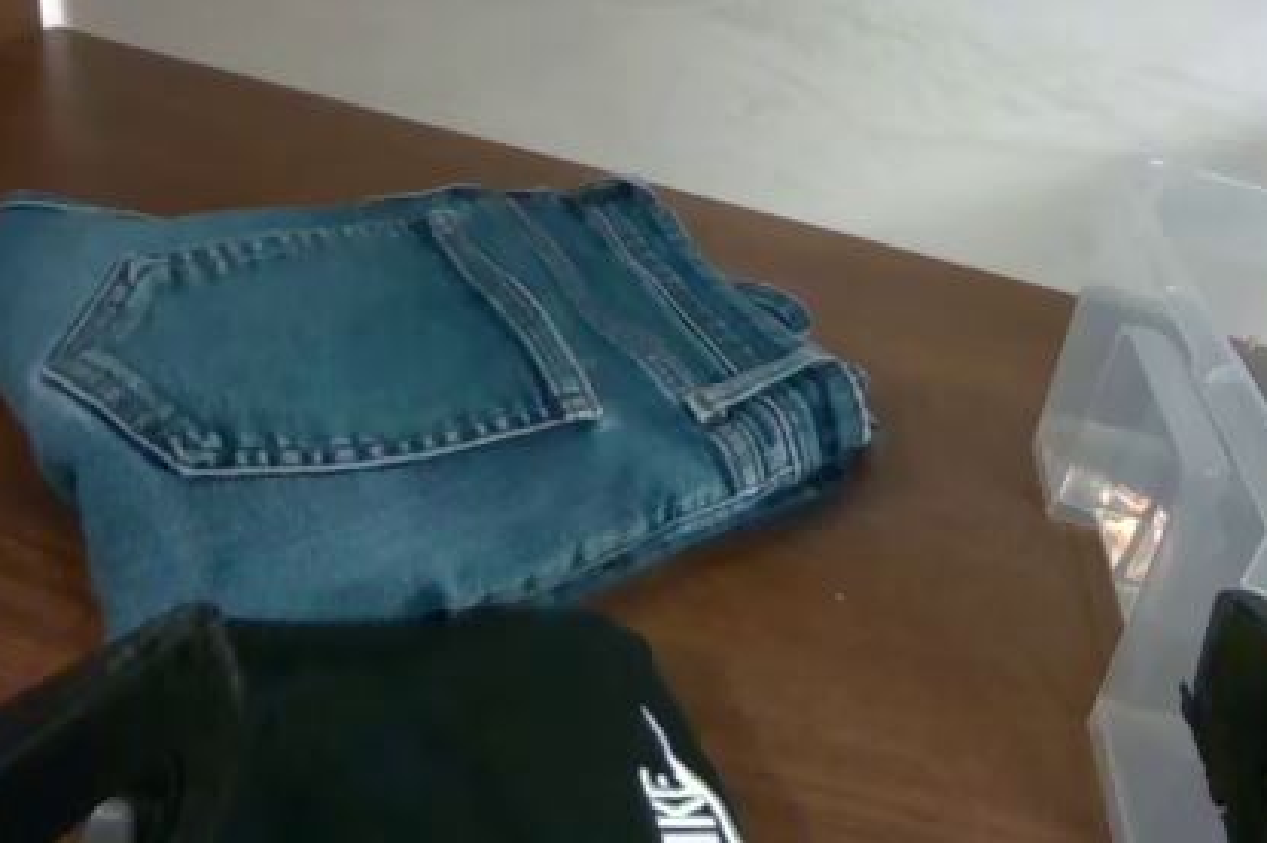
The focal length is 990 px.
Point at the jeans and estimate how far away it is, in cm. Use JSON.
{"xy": [403, 406], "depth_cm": 31.1}
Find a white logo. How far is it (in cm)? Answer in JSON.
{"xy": [695, 798], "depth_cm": 23.9}
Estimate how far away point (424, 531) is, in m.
0.282
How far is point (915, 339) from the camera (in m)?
0.532
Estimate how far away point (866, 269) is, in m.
0.596
